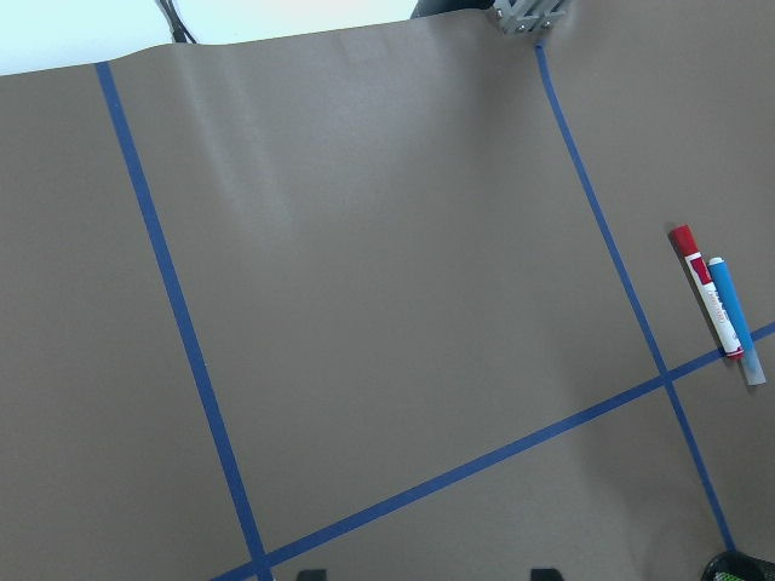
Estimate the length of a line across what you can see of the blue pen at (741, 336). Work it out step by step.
Physical size ~ 13.2 cm
Endpoints: (715, 258), (757, 383)
Size in the image = sqrt((757 - 715)**2 + (383 - 258)**2) = 132 px
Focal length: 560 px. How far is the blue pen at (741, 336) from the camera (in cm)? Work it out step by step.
Distance from the camera = focal length * physical size / size in the image = 560 * 13.2 / 132 = 56.0 cm
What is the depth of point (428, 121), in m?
0.518
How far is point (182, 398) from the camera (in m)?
0.411
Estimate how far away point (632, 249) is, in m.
0.560
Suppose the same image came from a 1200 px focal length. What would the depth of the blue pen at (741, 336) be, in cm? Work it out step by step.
Distance from the camera = focal length * physical size / size in the image = 1200 * 13.2 / 132 = 120.0 cm
